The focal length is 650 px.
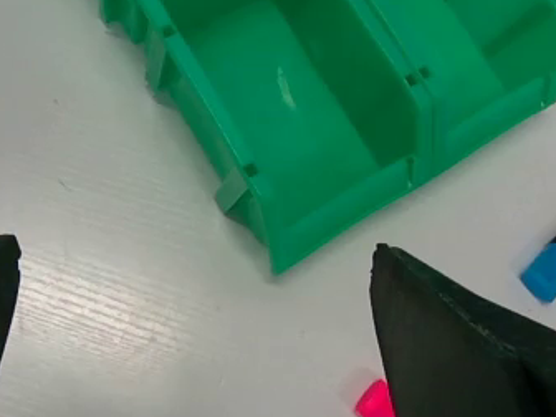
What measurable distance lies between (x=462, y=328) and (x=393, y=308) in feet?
0.12

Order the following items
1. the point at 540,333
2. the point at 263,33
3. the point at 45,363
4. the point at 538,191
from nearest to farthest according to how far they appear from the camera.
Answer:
the point at 540,333, the point at 45,363, the point at 263,33, the point at 538,191

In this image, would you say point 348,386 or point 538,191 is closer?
point 348,386

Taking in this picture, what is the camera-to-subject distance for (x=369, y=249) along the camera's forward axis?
432 millimetres

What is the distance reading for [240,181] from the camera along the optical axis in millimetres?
354

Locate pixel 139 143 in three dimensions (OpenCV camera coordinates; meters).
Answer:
(-0.090, -0.042, 0.413)

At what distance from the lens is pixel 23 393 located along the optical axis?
1.184ft

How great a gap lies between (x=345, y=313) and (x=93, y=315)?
0.510ft

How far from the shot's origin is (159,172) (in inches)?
16.20

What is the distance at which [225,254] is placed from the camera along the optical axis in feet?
1.34

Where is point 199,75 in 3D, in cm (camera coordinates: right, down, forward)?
(-4.3, -7.2, 34.6)

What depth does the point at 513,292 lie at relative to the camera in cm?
44.9

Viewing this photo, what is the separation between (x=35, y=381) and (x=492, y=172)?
0.33 metres

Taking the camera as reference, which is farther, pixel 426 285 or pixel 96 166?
pixel 96 166

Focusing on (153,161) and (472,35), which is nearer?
(153,161)

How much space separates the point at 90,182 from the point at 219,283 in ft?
0.34

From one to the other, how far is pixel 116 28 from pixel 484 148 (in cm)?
26.9

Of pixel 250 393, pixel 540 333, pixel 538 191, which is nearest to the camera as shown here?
pixel 540 333

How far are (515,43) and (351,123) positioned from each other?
12.6cm

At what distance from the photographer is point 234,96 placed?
16.91 inches

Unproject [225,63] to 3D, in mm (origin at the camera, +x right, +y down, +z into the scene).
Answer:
(-36, -98, 434)

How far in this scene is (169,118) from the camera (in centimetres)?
42.2

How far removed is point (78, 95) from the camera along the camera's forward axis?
0.41 metres
